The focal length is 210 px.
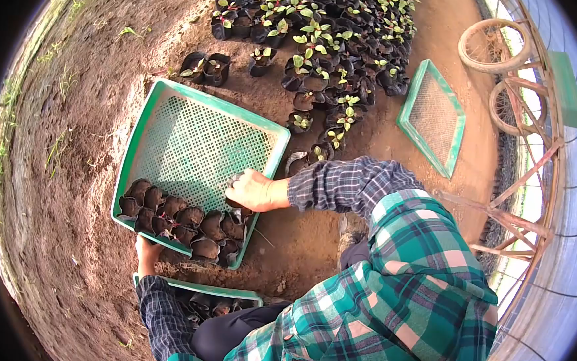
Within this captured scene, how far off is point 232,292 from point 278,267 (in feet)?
0.585

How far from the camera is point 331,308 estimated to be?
0.224m

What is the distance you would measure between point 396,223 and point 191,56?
1.977 feet

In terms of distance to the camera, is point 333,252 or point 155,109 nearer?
point 155,109

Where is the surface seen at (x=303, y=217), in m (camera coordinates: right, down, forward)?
(0.048, 0.115, 0.633)

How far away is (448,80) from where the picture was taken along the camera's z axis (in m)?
0.904

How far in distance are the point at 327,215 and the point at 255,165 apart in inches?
11.22

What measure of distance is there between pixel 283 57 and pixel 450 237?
26.02 inches

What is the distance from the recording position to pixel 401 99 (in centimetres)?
74.7

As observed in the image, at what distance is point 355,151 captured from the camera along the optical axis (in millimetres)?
685

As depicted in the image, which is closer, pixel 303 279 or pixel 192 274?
pixel 192 274

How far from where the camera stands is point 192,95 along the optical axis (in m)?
0.487

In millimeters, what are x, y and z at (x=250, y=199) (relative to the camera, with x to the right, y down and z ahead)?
(-83, 41, 443)

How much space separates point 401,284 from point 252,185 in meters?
0.365

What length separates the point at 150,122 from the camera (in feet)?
1.587

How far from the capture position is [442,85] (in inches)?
30.75

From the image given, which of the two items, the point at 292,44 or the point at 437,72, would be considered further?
the point at 437,72

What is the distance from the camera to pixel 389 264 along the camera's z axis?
170 mm

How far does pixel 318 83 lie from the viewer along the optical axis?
56.5cm

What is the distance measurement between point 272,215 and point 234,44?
21.84 inches

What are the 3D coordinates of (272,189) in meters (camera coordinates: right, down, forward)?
(-0.033, 0.018, 0.434)

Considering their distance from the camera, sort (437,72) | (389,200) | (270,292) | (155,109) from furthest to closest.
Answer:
(437,72) > (270,292) > (155,109) > (389,200)

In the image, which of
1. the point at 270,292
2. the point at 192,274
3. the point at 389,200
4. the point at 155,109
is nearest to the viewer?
the point at 389,200
